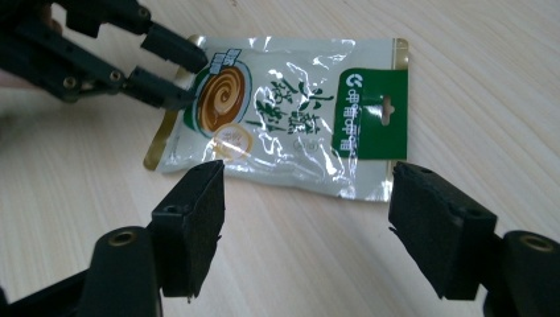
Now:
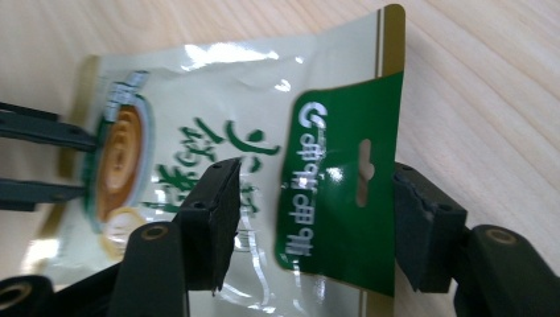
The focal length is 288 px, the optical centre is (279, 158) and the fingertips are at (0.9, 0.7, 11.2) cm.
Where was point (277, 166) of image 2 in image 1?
[332, 105]
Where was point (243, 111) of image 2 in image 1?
[309, 77]
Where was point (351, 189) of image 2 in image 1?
[379, 117]
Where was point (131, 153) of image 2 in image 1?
[234, 93]
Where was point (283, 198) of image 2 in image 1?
[337, 121]
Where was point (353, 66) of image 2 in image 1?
[378, 61]
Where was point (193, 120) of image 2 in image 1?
[278, 79]
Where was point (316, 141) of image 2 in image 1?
[357, 93]
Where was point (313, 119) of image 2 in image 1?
[355, 82]
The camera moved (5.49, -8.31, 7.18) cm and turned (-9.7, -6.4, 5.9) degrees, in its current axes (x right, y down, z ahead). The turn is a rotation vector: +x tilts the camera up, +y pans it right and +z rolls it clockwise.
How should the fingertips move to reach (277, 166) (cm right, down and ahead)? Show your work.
Same point in image 1: (332, 105)
Lens distortion: small
Without the rotation = (332, 105) rotated by (9.7, 6.4, -5.9) degrees = (361, 43)
Disparity in y = 43 - 166 = -123 px
Pixels from centre = 43 - 158 = -115 px
Depth = (focal length * move down - pixels from centre * move ahead) / disparity = (288 * (-8.31) - (-115) * 7.18) / (-123) = (-2393.28 - (-825.7)) / (-123) = -1567.58 / (-123) = 12.7 cm
Right of the camera = (x - centre x) * depth / focal length = (277 - 279) * 12.7 / 288 = -0.1 cm
Down from the camera = (y - centre y) * depth / focal length = (166 - 158) * 12.7 / 288 = 0.4 cm
From the fingertips = (right, down, depth) - fingertips = (-0.1, 0.4, 12.7) - (0.9, 0.7, 11.2) = (-1.0, -0.3, 1.5) cm
Between the fingers? maybe
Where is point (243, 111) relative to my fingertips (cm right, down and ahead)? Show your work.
Same point in image 1: (309, 77)
Lens distortion: small
Without the rotation = (309, 77) rotated by (9.7, 6.4, -5.9) degrees = (333, 15)
Disparity in y = 15 - 111 = -96 px
Pixels from centre = 15 - 158 = -143 px
Depth = (focal length * move down - pixels from centre * move ahead) / disparity = (288 * (-8.31) - (-143) * 7.18) / (-96) = (-2393.28 - (-1026.74)) / (-96) = -1366.54 / (-96) = 14.2 cm
Right of the camera = (x - centre x) * depth / focal length = (243 - 279) * 14.2 / 288 = -1.8 cm
Down from the camera = (y - centre y) * depth / focal length = (111 - 158) * 14.2 / 288 = -2.3 cm
From the fingertips = (right, down, depth) - fingertips = (-1.8, -2.3, 14.2) - (0.9, 0.7, 11.2) = (-2.7, -3.0, 3.0) cm
Between the fingers? no
